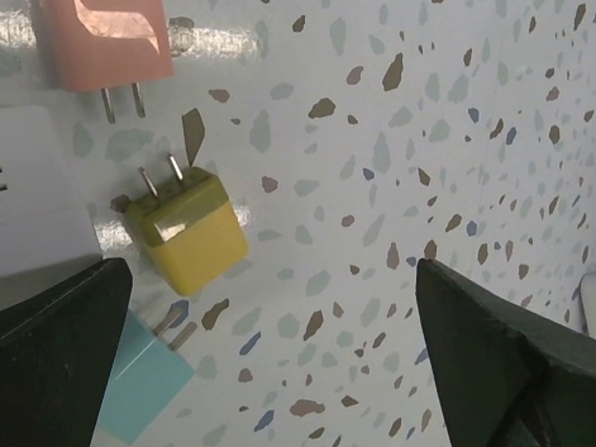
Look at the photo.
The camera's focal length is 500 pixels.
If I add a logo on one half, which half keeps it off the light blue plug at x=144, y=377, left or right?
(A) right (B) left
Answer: A
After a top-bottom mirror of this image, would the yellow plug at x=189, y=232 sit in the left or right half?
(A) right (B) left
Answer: B
